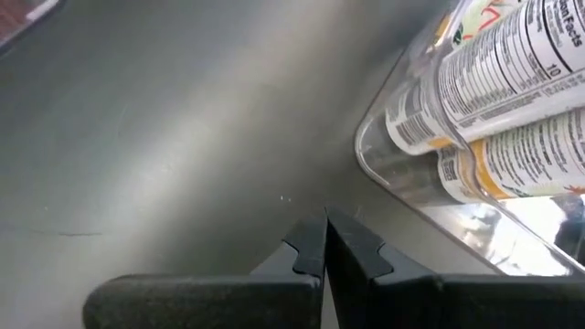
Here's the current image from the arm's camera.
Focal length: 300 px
[INFO] estimated 3D distance, the surface at (381, 51) to the surface at (545, 32): 6.1 inches
[INFO] farthest of the surface at (177, 170) and the surface at (381, 51): The surface at (381, 51)
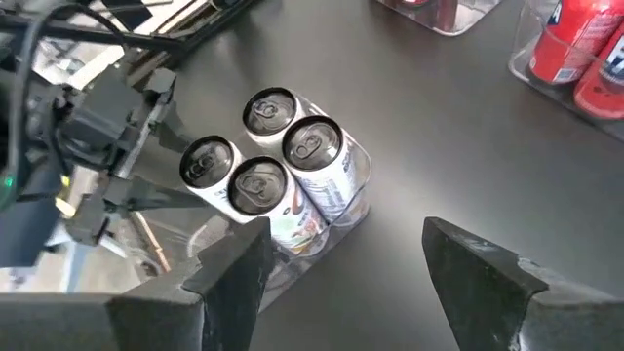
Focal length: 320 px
[INFO] estimated 3D distance, the surface at (252, 304) to the surface at (586, 162): 16.9 inches
[INFO] farthest of the surface at (337, 190) and the surface at (187, 143): The surface at (187, 143)
